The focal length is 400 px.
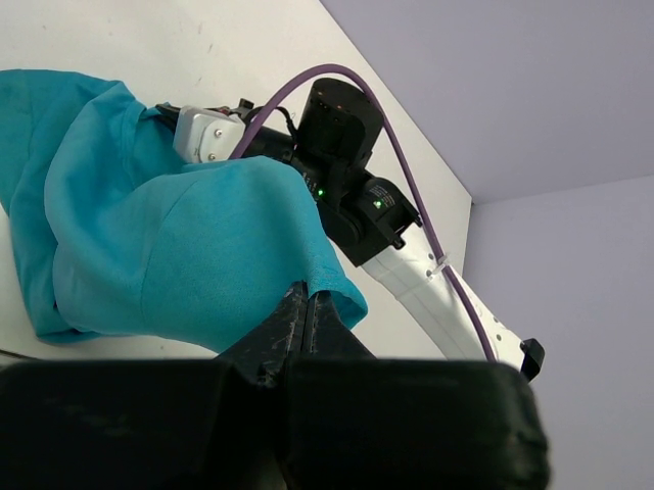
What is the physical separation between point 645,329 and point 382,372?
983 millimetres

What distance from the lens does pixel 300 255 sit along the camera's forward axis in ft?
0.526

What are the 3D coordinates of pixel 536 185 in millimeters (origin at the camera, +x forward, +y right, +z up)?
(1030, 542, 164)

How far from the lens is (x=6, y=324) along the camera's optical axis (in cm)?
36.0

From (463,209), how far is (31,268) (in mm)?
985

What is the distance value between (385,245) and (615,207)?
0.824 metres

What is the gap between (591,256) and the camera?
904 mm

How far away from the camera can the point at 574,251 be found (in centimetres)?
93.3

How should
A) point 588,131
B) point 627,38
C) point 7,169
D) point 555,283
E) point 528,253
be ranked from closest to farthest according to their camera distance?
point 7,169 < point 627,38 < point 588,131 < point 555,283 < point 528,253

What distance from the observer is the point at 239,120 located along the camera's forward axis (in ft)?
1.102

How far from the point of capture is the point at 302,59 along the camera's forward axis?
67.9cm

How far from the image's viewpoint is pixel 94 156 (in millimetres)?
369

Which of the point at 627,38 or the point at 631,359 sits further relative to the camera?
the point at 631,359

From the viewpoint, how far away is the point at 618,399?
2.487ft

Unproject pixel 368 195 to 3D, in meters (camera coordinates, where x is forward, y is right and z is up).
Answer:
(0.386, 0.040, 0.051)

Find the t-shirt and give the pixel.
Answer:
(175,256)

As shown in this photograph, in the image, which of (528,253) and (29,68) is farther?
(528,253)

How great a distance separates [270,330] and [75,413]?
0.066m
